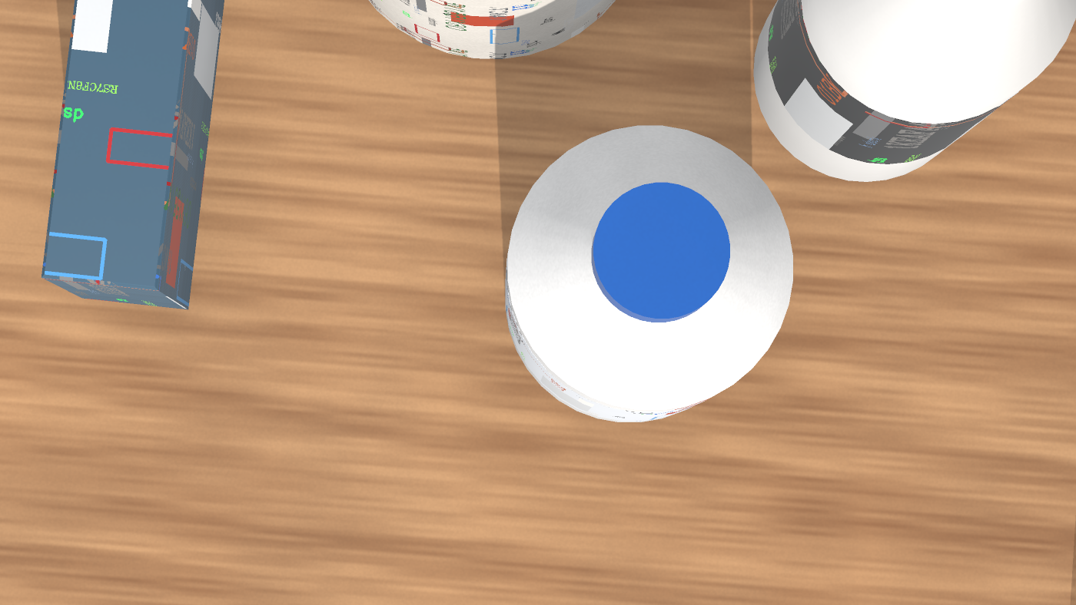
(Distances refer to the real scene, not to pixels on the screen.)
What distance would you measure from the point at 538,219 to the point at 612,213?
40 millimetres

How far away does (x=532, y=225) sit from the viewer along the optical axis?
2.109 feet

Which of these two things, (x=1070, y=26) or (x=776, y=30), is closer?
(x=1070, y=26)

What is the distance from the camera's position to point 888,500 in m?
0.744

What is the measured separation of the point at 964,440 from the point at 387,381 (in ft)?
0.511

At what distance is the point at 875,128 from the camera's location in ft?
2.151

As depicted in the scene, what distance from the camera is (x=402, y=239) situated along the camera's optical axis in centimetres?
74.7

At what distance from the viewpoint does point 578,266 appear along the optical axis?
2.055 feet

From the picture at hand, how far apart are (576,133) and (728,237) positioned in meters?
0.131

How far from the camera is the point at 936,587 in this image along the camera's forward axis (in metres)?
0.743

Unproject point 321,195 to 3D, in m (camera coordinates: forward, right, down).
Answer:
(0.747, -0.058, -0.029)

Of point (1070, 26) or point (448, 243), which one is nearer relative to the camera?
point (1070, 26)

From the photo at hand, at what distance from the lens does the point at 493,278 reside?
0.747 meters

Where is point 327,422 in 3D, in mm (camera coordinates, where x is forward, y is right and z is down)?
(743, -56, 32)

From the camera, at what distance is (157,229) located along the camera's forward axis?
0.676 m

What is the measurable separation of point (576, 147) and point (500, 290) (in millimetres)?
104

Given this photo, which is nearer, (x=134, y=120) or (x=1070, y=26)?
(x=1070, y=26)

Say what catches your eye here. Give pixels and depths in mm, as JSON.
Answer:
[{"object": "bottle", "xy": [645, 273], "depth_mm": 605}]
